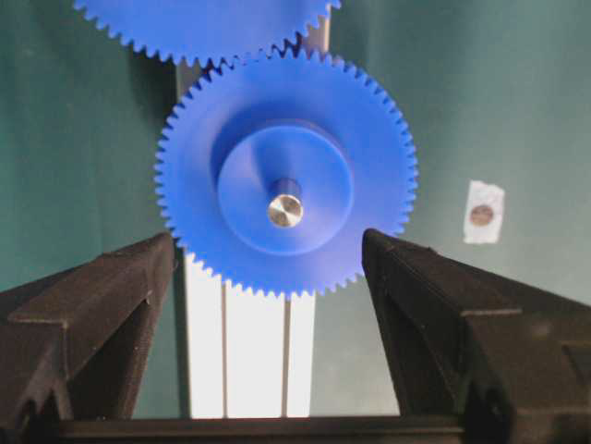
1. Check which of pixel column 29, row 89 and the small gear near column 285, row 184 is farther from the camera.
pixel column 29, row 89
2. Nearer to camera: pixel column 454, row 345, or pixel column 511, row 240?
pixel column 454, row 345
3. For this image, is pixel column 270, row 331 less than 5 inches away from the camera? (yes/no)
No.
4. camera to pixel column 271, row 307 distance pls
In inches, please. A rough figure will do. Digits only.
11
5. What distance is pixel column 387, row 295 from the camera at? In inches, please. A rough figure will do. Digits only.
6
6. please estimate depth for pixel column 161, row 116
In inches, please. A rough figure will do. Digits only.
11
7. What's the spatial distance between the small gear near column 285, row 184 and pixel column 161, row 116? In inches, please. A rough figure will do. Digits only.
4
